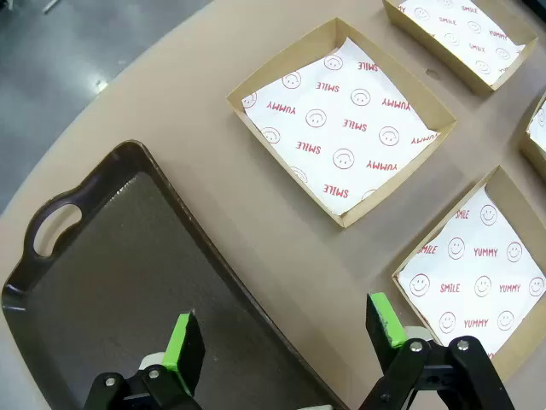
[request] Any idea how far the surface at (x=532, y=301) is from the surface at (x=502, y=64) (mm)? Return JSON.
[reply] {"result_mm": 246}
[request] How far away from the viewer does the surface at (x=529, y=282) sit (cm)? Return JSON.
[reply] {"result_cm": 20.8}
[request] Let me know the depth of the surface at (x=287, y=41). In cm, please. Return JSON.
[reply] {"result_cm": 27.6}
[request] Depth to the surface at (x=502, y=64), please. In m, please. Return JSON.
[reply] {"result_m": 0.241}
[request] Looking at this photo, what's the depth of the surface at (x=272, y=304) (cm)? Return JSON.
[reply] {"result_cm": 24.0}
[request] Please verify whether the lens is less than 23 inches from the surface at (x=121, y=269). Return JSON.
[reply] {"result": true}
